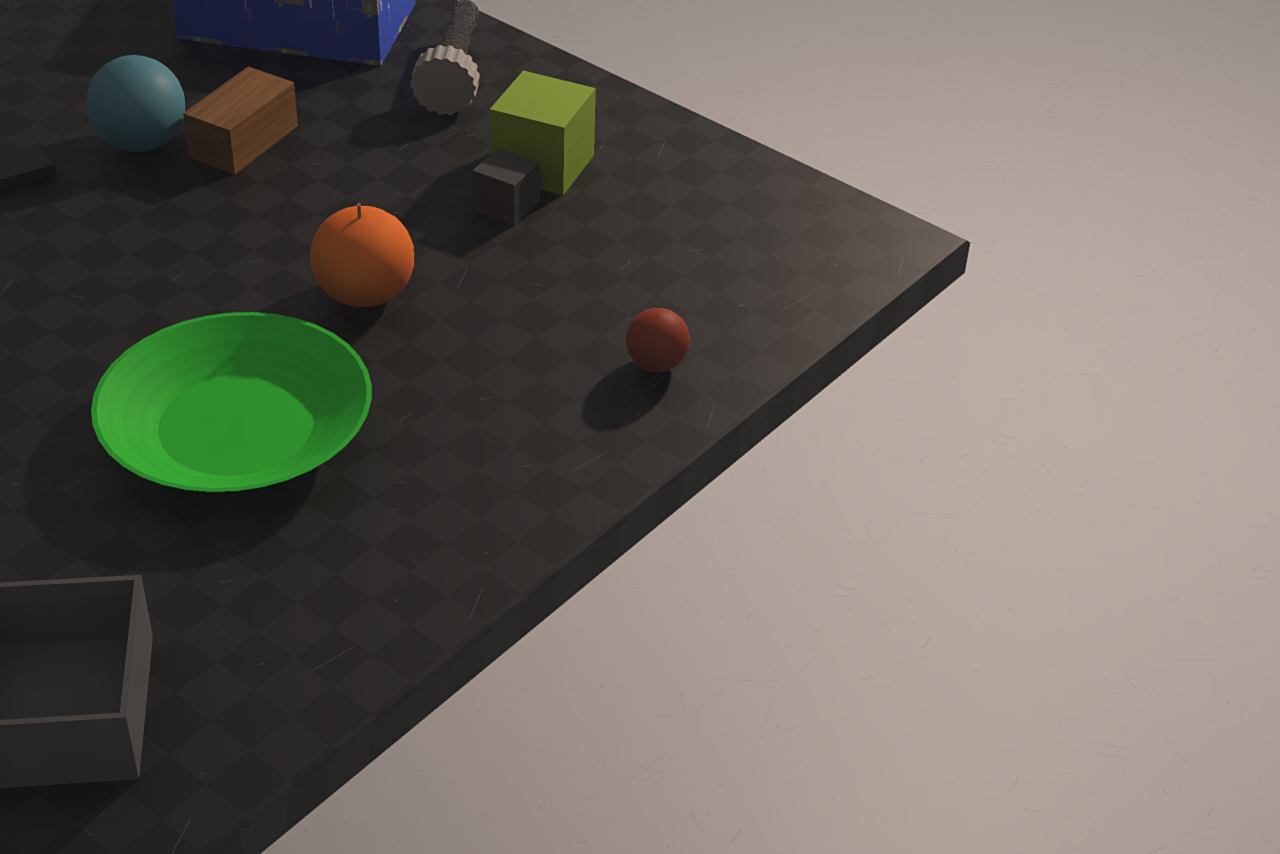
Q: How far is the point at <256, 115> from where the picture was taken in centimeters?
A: About 136 cm from the camera.
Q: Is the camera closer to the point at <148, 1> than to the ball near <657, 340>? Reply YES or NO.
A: NO
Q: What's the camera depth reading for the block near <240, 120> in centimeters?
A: Around 135 cm.
